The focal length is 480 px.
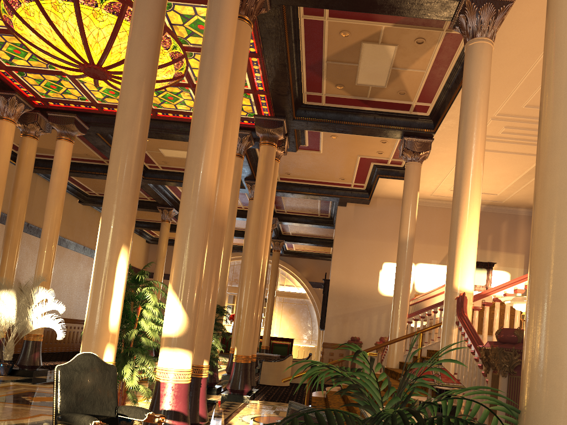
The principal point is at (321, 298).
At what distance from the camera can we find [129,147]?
5.16 meters

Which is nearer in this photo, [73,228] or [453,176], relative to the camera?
[453,176]

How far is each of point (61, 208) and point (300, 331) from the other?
1702 centimetres

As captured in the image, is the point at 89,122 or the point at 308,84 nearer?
the point at 308,84

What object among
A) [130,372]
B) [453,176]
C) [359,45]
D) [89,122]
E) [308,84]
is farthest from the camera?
[453,176]

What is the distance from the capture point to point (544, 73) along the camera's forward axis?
6.11ft

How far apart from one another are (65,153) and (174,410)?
867 centimetres

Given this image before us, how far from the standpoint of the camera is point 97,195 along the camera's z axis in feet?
61.5

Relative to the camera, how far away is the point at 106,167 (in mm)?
15095

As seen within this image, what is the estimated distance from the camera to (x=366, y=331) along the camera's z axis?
15.7m

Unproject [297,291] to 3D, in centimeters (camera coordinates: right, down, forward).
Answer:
(-134, -39, 2700)

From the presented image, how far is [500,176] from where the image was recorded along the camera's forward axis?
1323cm

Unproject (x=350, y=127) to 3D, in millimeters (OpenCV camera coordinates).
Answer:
(558, -3620, 10173)

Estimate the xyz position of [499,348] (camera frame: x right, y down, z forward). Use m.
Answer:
(1.47, 0.42, 3.96)

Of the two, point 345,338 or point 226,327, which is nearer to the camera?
point 345,338

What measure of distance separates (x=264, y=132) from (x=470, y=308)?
6337mm

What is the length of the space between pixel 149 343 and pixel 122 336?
0.34m

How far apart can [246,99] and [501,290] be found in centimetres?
687

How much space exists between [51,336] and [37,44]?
42.0 feet

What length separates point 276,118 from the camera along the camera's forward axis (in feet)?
32.8

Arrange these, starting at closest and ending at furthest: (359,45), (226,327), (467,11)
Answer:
(467,11) < (359,45) < (226,327)

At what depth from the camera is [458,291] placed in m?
5.88

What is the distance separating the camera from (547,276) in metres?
1.69
